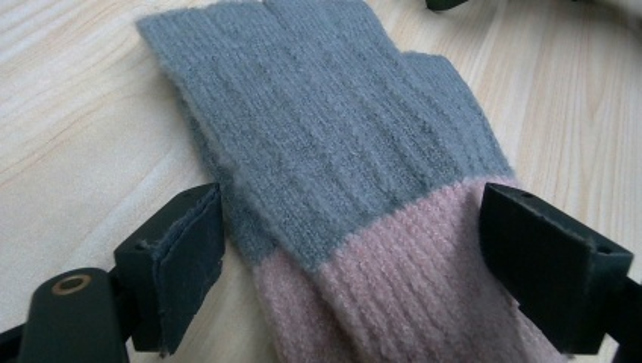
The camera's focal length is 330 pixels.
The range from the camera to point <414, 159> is 9.8 cm.
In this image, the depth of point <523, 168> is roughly 15.2 cm.
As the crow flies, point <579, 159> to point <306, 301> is 16.3 cm.
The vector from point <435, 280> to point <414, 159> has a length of 3.5 cm.
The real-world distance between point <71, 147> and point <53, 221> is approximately 2.4 cm.
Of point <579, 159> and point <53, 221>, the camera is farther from point <579, 159>.
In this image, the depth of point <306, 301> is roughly 8.3 cm.
